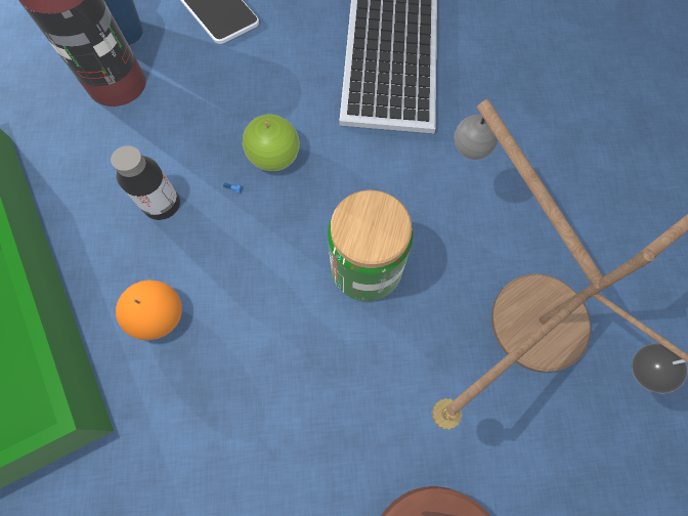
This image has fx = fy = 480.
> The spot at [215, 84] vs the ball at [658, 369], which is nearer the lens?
ball at [658, 369]
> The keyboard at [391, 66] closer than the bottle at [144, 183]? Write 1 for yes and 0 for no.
0
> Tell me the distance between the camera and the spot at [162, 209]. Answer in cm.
59.4
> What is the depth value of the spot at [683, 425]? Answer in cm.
51.9
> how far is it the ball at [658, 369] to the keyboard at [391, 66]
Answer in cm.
50.9
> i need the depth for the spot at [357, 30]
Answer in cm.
70.1
